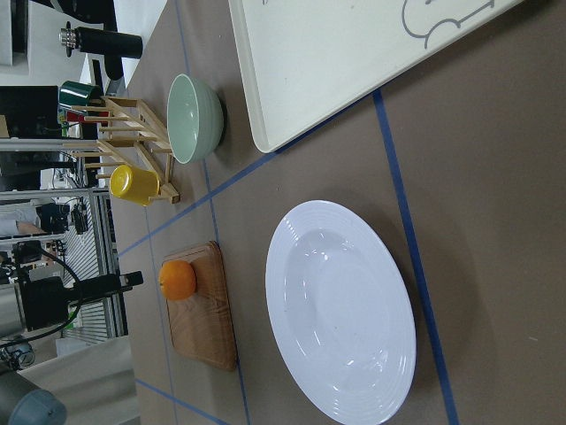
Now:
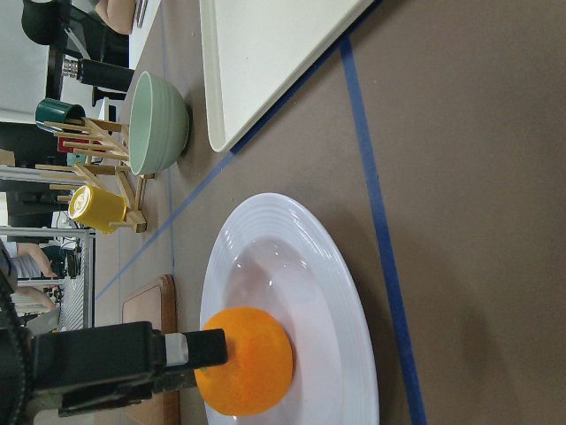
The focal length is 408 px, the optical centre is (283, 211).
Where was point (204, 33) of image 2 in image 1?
[239, 45]
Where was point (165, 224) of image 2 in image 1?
[203, 199]
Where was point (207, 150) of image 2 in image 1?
[247, 145]
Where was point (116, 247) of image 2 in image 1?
[141, 211]
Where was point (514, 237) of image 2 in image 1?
[491, 242]
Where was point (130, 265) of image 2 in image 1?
[163, 229]
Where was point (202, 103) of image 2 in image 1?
[238, 102]
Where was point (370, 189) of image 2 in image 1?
[398, 200]
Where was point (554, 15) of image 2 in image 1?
[518, 118]
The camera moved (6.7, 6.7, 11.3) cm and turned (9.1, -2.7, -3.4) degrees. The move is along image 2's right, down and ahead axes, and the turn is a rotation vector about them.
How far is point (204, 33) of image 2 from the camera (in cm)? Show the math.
Same point in image 1: (239, 45)
Lens distortion: small
Corrected for the turn = (239, 45) rotated by (-9.1, 2.7, 3.4) degrees = (268, 115)
Parallax in y = 115 - 33 = 82 px
Pixels from centre = 115 - 211 = -96 px
Depth = (focal length · move down - pixels from centre · move ahead) / parallax = (408 · 6.7 - (-96) · 11.3) / 82 = (2733.6 - (-1084.8)) / 82 = 3818.4 / 82 = 46.6 cm
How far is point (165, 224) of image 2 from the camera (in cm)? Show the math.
Same point in image 1: (203, 199)
Lens distortion: small
Corrected for the turn = (203, 199) rotated by (-9.1, 2.7, 3.4) degrees = (221, 260)
Parallax in x = 221 - 165 = 56 px
Pixels from centre = 221 - 283 = -62 px
Depth = (focal length · move right - pixels from centre · move ahead) / parallax = (408 · 6.7 - (-62) · 11.3) / 56 = (2733.6 - (-700.6)) / 56 = 3434.2 / 56 = 61.3 cm
